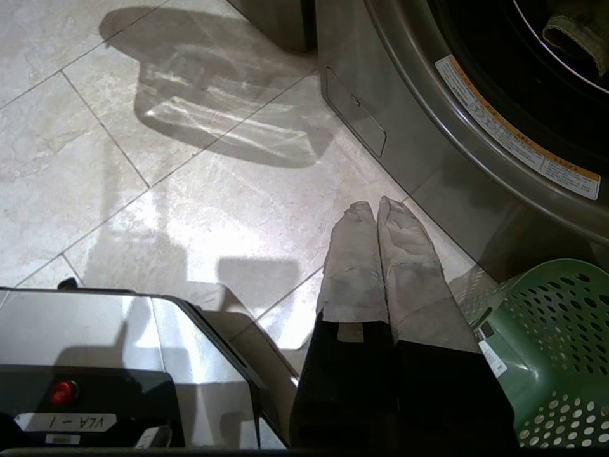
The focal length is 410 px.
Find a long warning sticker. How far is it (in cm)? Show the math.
Position in the image: (572, 176)
Edges: (437, 69), (597, 198)
Size in pixels = sqrt((597 - 437)^2 + (198 - 69)^2) = 206 px
Real size: about 23.6 cm
Depth = focal length * real size / size in pixels = 410 * 23.6 / 206 = 47.0 cm
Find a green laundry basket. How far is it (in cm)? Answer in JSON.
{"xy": [606, 388], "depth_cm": 59.3}
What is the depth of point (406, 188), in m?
0.782
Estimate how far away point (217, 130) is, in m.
0.830
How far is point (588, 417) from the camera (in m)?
0.598
